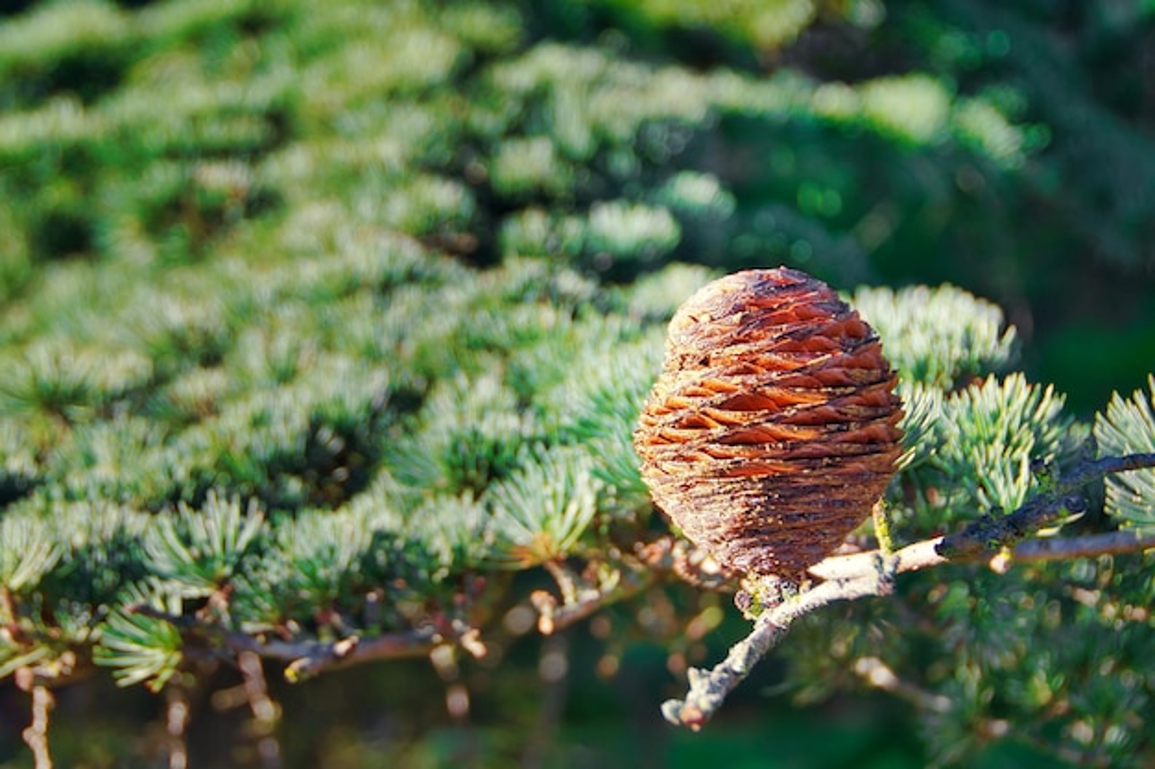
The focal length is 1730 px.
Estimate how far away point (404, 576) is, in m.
0.53
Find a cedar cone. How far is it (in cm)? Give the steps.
Location: (768, 423)
Edge pixels: (761, 574), (779, 268)
Size in pixels = √((779 - 761)² + (574 - 268)²) = 307 px
Physical size ≈ 7.8 cm
Depth = focal length × physical size / size in pixels = 1730 × 7.8 / 307 = 44.0 cm
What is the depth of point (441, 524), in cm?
52.5
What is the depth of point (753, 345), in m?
0.44
